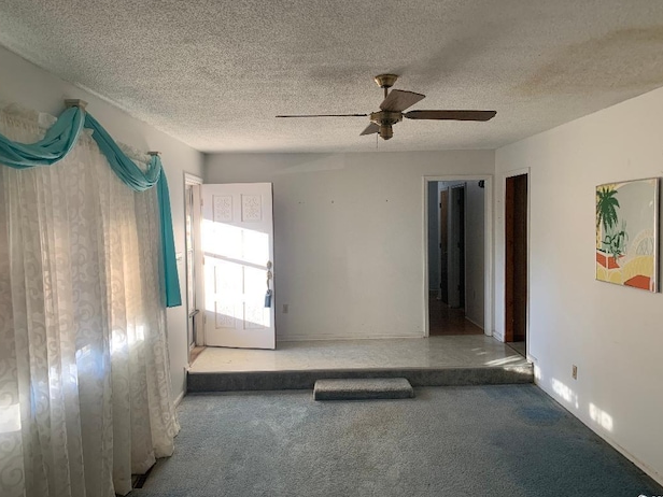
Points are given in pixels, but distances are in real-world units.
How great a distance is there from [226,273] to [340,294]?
138cm

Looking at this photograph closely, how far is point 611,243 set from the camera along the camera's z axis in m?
3.28

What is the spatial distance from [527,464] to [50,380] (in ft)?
9.57

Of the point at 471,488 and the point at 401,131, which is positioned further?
the point at 401,131

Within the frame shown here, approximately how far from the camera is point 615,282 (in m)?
3.24

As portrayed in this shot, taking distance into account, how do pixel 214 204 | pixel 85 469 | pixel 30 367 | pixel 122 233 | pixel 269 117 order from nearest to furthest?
1. pixel 30 367
2. pixel 85 469
3. pixel 122 233
4. pixel 269 117
5. pixel 214 204

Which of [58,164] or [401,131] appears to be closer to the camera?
[58,164]

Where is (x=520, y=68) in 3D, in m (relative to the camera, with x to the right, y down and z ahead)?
(1.00, -0.95, 2.42)

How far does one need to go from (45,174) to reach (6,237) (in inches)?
16.8

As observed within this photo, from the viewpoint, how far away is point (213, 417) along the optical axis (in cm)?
391

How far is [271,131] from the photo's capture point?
408 cm

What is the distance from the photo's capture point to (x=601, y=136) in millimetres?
3404

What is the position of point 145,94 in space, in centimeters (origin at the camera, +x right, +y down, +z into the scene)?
(-114, -95, 284)

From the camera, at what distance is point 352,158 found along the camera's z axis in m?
5.56

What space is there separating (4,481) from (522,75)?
3.08m

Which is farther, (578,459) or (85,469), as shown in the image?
(578,459)

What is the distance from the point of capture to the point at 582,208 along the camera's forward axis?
12.1ft

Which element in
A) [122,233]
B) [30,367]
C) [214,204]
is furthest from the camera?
[214,204]

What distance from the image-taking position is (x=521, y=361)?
15.3 feet

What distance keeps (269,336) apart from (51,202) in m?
3.32

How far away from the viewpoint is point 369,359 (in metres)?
4.80

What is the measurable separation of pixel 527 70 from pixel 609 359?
2179 millimetres

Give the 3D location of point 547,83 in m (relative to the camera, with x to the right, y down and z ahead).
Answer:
(1.27, -0.97, 2.71)
